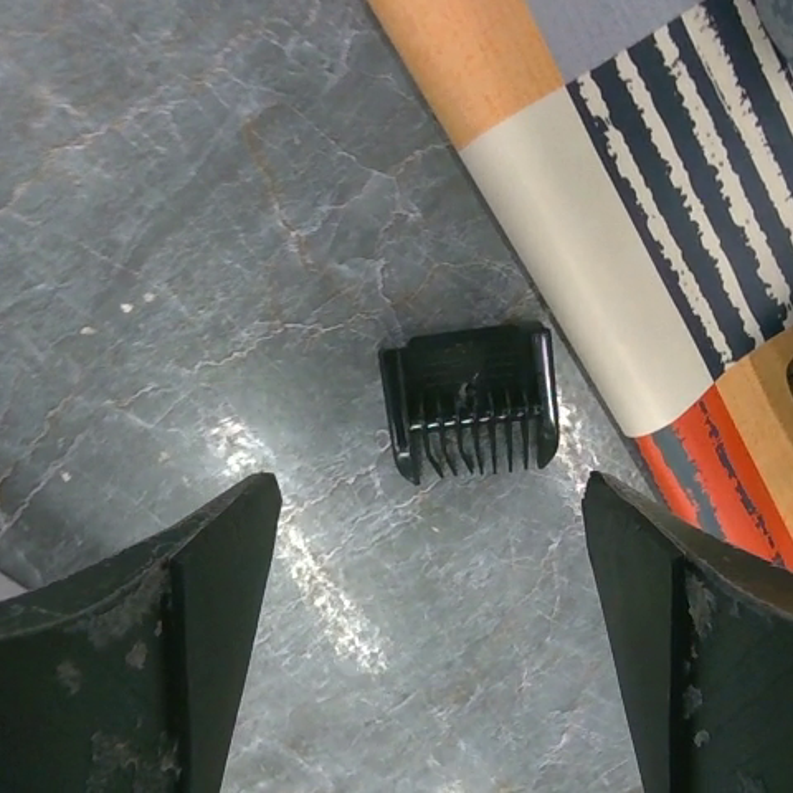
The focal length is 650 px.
Edge to edge, the black comb attachment spans 2 inches.
The camera depth at the black comb attachment is 7 inches.
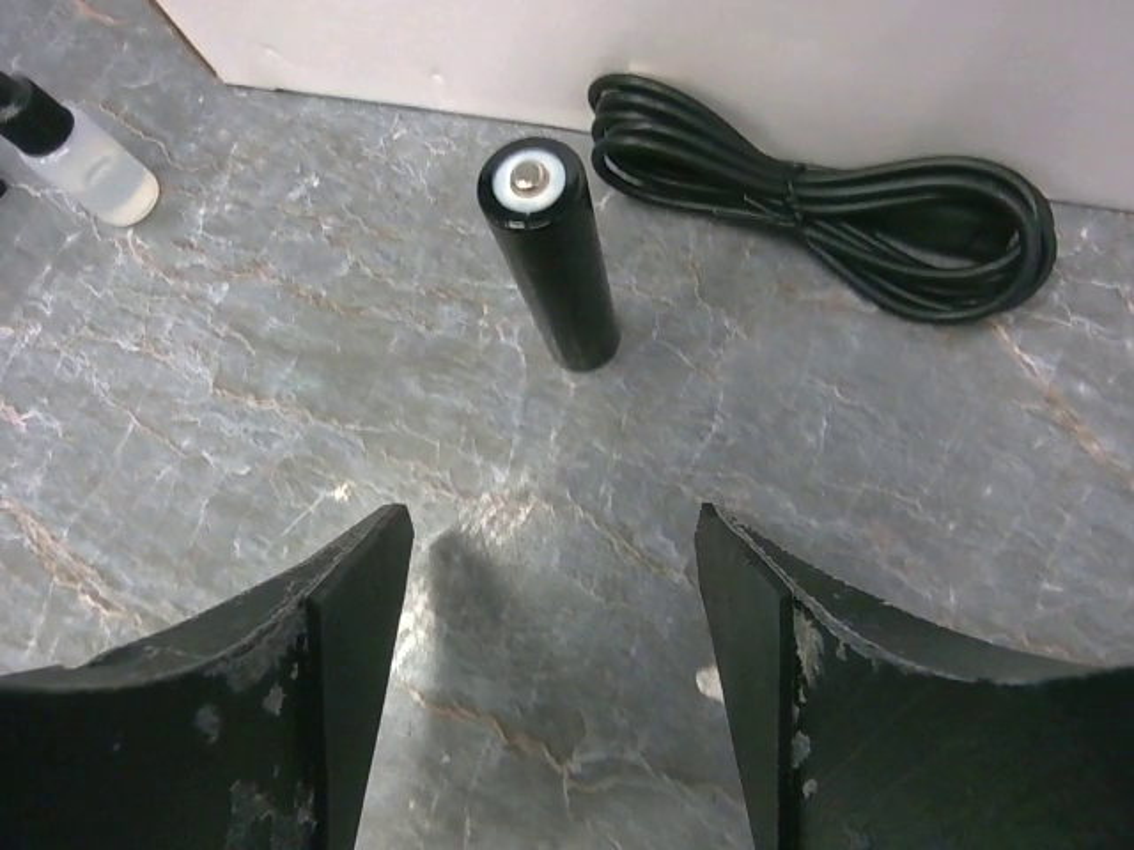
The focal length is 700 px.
The camera depth at the small black cylinder located at (534, 193) is 4 inches.
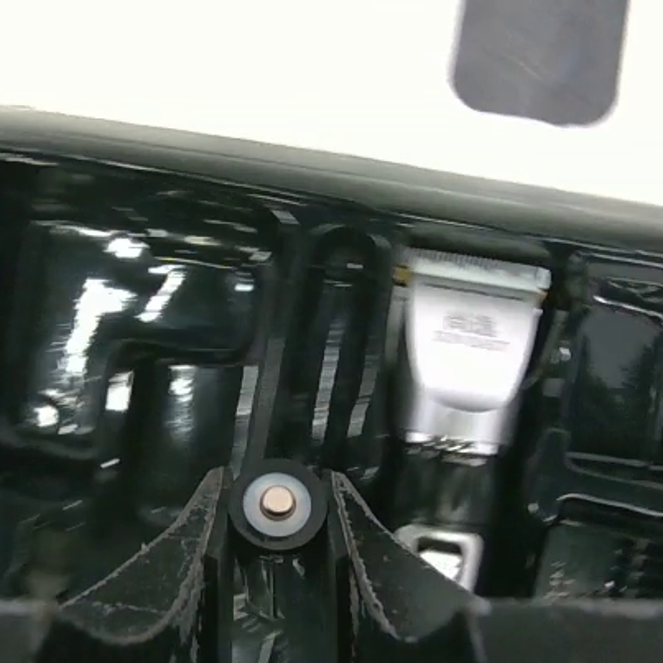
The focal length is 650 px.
The camera depth at the glossy black tray is 7 inches.
